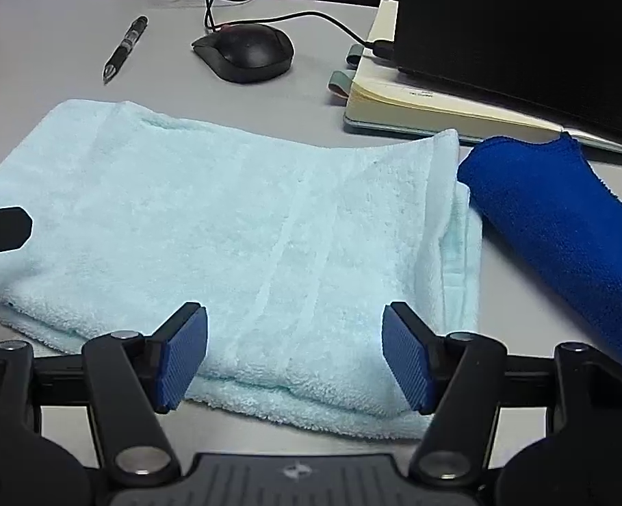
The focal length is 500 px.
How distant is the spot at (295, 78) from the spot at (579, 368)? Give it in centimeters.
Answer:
About 34.2 centimeters
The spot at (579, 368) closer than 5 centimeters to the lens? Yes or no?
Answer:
No
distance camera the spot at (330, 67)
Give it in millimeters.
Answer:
About 389 millimeters
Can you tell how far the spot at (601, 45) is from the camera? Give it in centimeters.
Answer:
About 24.8 centimeters
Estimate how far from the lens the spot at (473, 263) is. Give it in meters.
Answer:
About 0.229 meters
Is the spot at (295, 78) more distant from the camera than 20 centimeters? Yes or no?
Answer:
Yes
